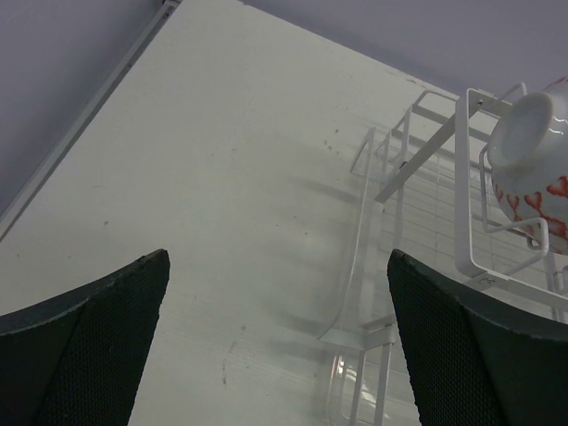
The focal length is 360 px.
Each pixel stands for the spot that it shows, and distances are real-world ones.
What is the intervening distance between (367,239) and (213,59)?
36.0 cm

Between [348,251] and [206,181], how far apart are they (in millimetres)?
205

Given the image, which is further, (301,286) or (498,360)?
(301,286)

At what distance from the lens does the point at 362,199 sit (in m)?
0.503

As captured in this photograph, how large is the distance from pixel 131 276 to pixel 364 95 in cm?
57.3

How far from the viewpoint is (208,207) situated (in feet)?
1.468

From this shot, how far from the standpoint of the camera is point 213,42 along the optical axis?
22.84 inches

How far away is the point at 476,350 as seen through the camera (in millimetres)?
78

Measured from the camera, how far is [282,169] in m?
0.500

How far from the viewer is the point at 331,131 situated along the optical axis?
1.820 feet

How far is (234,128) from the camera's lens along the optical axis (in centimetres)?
51.3

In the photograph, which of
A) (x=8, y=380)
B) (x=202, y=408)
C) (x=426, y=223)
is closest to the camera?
(x=8, y=380)

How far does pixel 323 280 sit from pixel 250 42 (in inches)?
16.26

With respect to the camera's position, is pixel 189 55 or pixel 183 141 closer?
pixel 183 141

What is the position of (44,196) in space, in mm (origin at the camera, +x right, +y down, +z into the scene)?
(-267, -18, 405)

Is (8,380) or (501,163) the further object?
(501,163)

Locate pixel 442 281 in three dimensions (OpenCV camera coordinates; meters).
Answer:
(0.048, 0.021, 0.107)

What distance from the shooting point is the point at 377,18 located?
2.030 ft

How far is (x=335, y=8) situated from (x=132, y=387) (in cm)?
66.8

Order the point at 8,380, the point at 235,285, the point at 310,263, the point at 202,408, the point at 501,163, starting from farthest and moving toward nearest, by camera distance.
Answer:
the point at 310,263 → the point at 235,285 → the point at 202,408 → the point at 501,163 → the point at 8,380

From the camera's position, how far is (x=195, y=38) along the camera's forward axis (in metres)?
0.573

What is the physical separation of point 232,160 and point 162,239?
0.141 m

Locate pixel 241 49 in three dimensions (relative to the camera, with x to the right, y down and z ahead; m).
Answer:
(-0.069, -0.265, 0.588)
